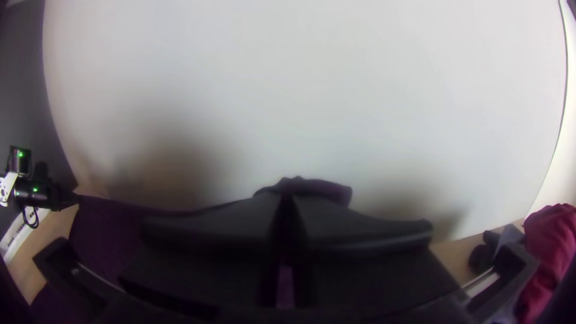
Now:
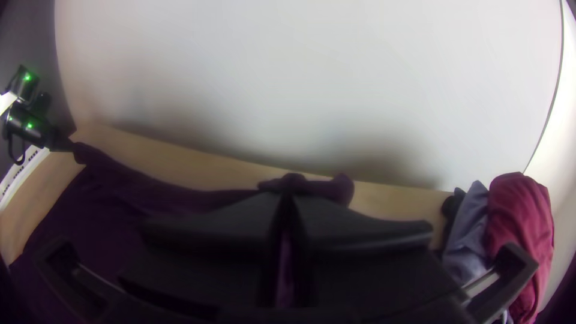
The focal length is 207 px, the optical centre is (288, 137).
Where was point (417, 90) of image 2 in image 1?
[425, 121]
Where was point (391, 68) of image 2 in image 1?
[390, 101]
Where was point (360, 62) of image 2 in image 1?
[351, 101]
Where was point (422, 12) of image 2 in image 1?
[418, 20]
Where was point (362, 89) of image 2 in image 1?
[357, 133]
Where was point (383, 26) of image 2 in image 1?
[372, 49]
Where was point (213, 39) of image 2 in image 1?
[176, 96]
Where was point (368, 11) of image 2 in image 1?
[350, 31]
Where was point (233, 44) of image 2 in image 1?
[197, 101]
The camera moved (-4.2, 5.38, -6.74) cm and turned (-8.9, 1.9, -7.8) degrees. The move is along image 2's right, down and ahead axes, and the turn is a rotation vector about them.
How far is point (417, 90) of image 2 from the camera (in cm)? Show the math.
Same point in image 1: (425, 121)
Lens distortion: too large to triangulate
Estimated depth ≈ 33.5 cm
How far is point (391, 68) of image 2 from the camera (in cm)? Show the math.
Same point in image 1: (390, 101)
Lens distortion: too large to triangulate
Estimated depth ≈ 33.0 cm
